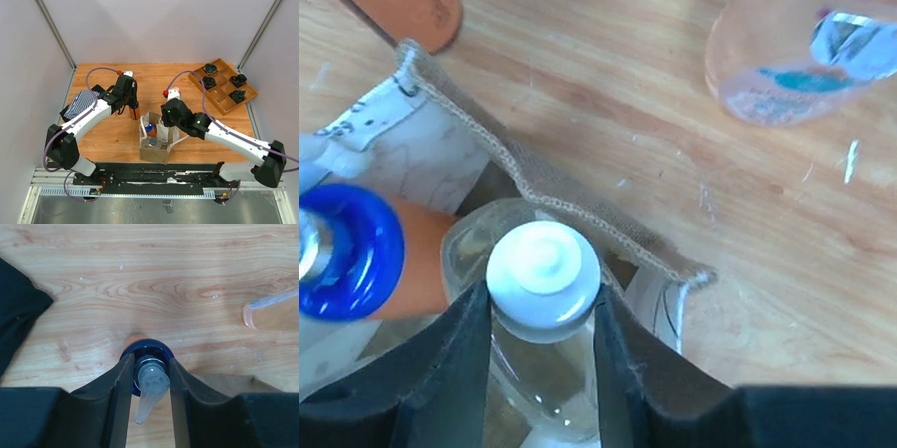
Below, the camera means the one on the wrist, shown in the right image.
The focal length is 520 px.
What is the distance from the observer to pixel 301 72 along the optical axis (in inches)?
13.33

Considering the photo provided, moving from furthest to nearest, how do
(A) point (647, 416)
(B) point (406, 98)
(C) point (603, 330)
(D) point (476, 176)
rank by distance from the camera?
1. (D) point (476, 176)
2. (B) point (406, 98)
3. (C) point (603, 330)
4. (A) point (647, 416)

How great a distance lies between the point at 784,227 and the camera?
0.328 m

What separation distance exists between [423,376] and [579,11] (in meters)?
0.302

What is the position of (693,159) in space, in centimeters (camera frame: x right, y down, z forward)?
(5.9, -4.1, 33.1)

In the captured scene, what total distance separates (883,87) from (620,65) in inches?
6.39

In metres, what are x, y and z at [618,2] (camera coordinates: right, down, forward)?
(0.013, -0.141, 0.336)

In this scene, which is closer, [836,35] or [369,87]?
[836,35]

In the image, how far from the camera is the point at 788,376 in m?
0.323

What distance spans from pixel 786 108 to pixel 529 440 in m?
0.241

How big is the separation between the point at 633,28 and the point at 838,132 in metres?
0.143

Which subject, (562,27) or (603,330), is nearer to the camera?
(603,330)

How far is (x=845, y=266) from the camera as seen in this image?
32.6 cm

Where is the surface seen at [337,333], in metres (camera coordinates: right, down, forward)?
(-0.141, 0.059, 0.273)

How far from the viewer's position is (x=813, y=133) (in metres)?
0.330

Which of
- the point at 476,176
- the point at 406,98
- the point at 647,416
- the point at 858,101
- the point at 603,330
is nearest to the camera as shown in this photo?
the point at 647,416

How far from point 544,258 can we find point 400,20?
211 mm

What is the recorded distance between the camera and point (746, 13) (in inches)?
9.21

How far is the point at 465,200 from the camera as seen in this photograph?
0.316 m

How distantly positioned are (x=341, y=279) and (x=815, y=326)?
10.59 inches

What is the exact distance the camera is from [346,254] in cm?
18.1

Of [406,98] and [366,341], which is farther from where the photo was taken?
[366,341]

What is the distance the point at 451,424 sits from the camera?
0.302ft
